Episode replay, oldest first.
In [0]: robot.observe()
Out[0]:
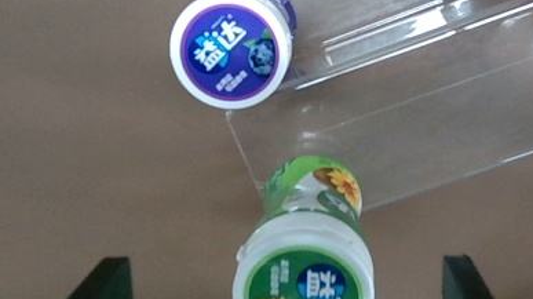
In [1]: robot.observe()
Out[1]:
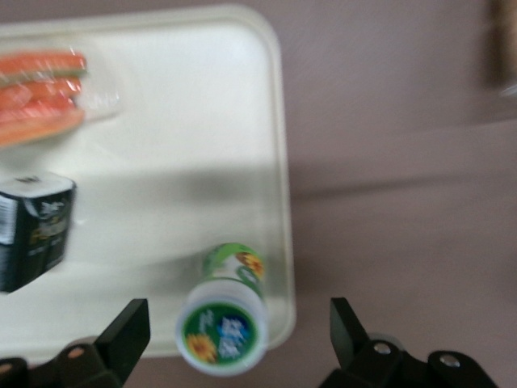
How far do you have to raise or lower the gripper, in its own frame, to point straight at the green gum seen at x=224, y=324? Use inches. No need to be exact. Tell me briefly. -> 1 inch down.
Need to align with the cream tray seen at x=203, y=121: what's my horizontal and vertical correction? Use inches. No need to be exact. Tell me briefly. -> Move the gripper 1 inch left and 4 inches up.
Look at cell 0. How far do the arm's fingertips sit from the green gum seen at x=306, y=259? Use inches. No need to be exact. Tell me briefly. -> Roughly 2 inches.
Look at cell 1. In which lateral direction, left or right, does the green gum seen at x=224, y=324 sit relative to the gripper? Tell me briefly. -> Left for the green gum seen at x=224, y=324.
